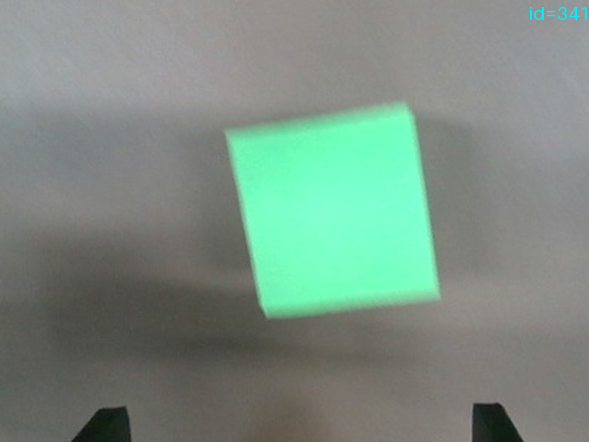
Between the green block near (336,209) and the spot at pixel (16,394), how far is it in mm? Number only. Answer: 200
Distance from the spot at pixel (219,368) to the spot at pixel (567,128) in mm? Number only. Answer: 183
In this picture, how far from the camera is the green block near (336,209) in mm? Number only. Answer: 186
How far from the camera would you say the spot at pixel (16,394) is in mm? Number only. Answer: 290
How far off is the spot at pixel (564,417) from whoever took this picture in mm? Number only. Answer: 249
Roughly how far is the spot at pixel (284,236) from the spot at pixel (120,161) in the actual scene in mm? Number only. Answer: 105
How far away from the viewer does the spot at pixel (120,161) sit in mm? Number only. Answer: 260
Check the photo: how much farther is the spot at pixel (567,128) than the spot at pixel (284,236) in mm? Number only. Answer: 36
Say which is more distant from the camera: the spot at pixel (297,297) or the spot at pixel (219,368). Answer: spot at pixel (219,368)
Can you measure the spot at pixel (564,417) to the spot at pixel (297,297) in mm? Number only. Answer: 144
